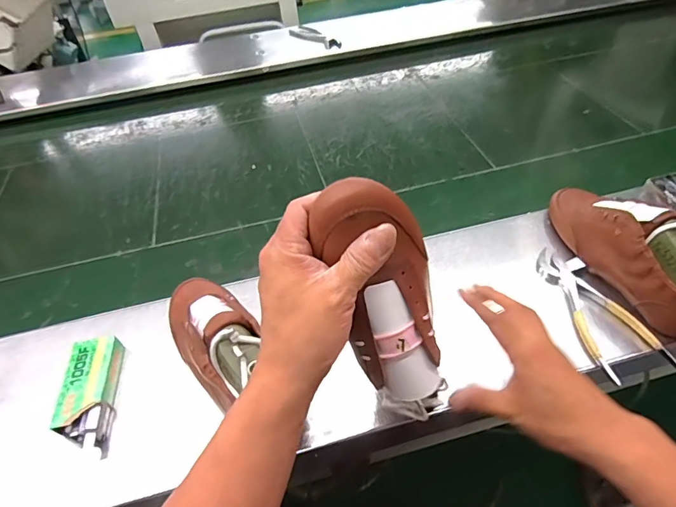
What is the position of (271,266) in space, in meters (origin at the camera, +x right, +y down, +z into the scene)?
(-0.044, 0.009, 0.293)

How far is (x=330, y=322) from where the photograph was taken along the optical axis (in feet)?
0.916

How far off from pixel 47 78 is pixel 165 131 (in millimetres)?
891

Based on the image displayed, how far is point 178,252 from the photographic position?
704mm

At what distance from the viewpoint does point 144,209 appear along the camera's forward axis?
80.1cm

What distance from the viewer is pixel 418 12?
1.506m

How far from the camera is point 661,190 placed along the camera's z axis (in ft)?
1.972

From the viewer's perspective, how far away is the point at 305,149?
0.894m

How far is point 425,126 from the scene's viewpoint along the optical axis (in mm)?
914

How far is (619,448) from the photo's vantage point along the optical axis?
12.71 inches

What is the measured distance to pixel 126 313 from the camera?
57.6 cm

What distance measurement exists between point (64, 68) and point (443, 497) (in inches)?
71.17

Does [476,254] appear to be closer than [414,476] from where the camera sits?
Yes

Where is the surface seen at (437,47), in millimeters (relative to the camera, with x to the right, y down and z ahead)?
(280, -580, 1233)

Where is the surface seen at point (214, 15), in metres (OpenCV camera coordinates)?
(-0.525, -1.012, 1.864)

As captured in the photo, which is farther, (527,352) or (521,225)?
(521,225)

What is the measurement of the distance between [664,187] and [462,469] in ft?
2.444

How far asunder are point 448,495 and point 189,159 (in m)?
0.945

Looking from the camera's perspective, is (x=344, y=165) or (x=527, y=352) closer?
(x=527, y=352)

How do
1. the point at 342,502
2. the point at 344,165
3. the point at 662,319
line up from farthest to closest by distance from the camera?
the point at 342,502, the point at 344,165, the point at 662,319

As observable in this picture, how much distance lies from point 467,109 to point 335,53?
0.441 meters

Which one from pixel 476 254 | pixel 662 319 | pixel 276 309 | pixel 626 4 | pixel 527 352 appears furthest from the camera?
pixel 626 4

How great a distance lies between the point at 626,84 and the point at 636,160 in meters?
0.272
